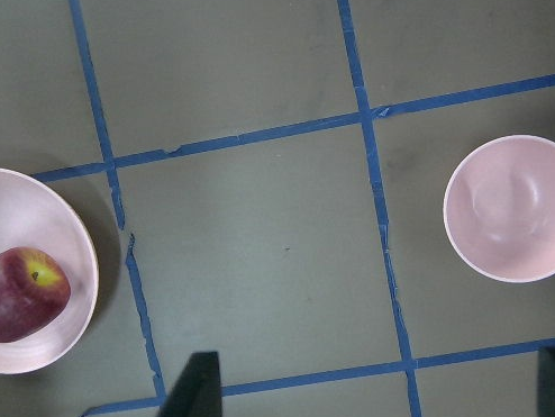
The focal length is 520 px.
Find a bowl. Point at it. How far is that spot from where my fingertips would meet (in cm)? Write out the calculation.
Where the fingertips would meet: at (375, 361), depth: about 16.0 cm
Bowl: at (518, 208), depth: about 45.5 cm
Forward = object depth - fingertip depth = 45.5 - 16.0 = 29.5 cm
Right of the fingertips: about 14.7 cm
Down from the fingertips: about -2.7 cm
Distance = sqrt(forward^2 + right^2 + down^2) = sqrt(29.5^2 + 14.7^2 + (-2.7)^2) = 33.1 cm
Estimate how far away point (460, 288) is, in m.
0.473
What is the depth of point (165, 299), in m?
0.490
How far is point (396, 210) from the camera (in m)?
0.468
